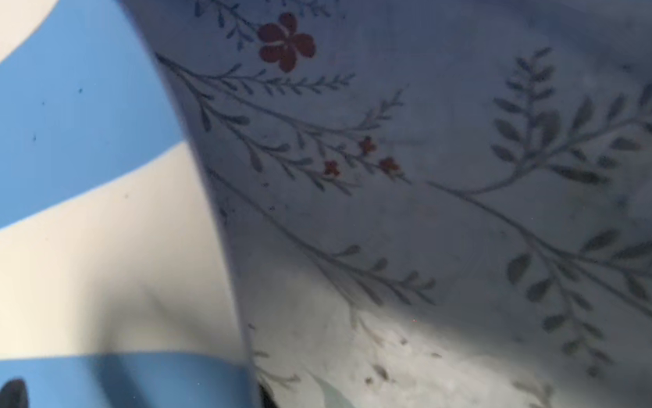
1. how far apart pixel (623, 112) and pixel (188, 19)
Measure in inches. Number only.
3.8
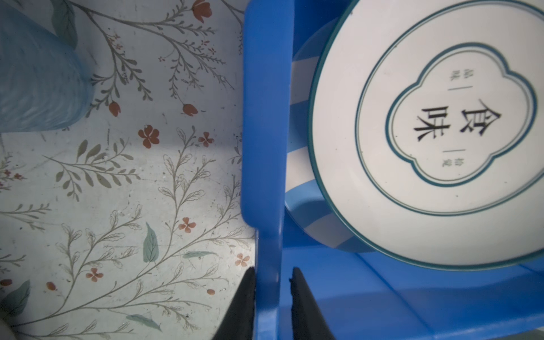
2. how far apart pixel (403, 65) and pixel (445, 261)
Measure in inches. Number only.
5.4
